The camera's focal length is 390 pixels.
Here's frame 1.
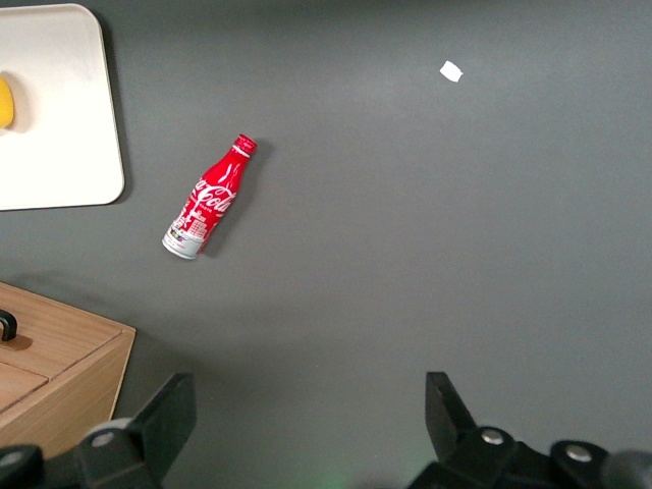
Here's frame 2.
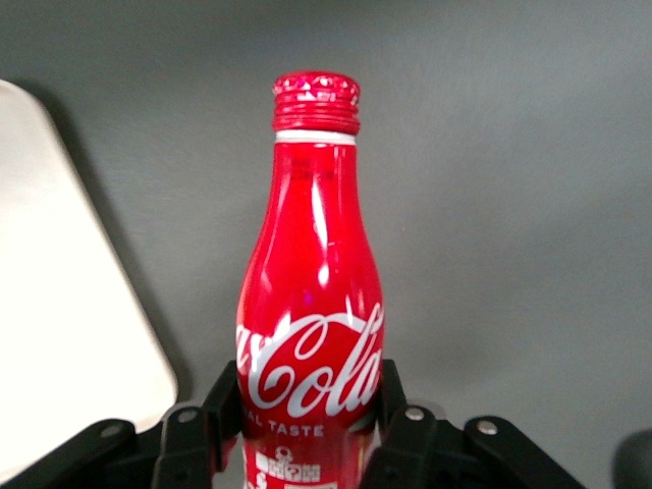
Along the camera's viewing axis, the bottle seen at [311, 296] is 11 cm out.
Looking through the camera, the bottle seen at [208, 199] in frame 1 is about 52 cm away.
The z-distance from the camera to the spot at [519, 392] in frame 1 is 62 cm.
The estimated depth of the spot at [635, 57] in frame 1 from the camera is 53 cm.
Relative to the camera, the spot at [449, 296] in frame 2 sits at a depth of 29 cm.
